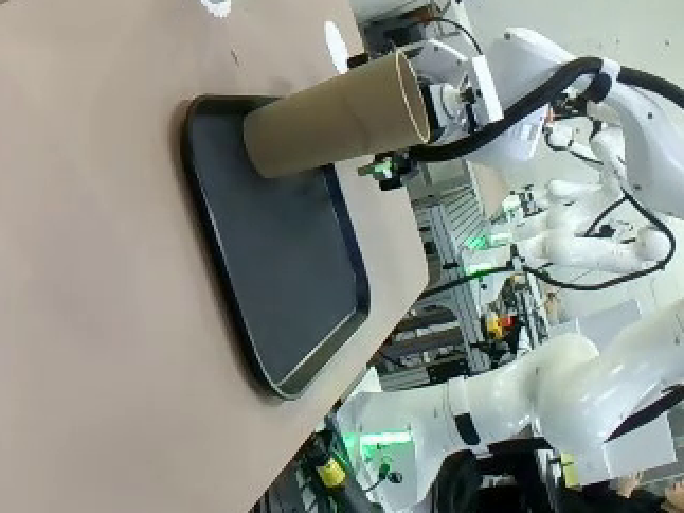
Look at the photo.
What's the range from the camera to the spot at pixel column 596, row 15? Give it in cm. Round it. 502 cm
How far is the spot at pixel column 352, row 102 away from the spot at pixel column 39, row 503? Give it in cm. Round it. 42 cm
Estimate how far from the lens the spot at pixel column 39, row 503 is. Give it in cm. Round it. 34 cm
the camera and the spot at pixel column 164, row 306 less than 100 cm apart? yes
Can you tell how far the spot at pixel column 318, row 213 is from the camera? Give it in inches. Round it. 35 in
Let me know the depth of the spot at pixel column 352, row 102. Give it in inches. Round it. 25 in
